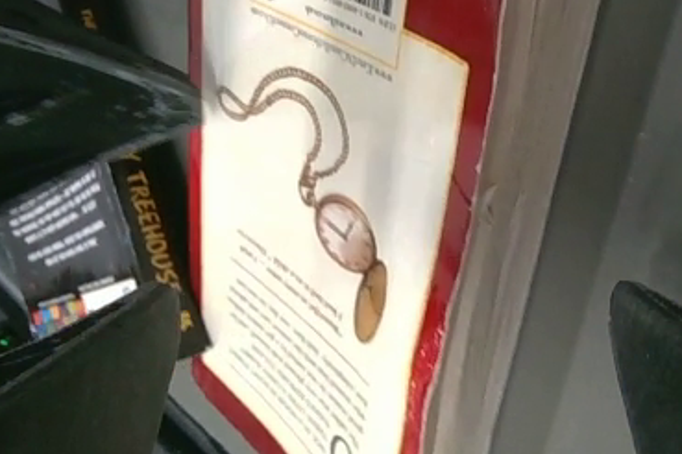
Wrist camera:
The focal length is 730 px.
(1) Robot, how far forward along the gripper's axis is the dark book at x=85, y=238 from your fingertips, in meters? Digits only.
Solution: 0.095
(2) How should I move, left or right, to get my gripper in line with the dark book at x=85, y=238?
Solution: left
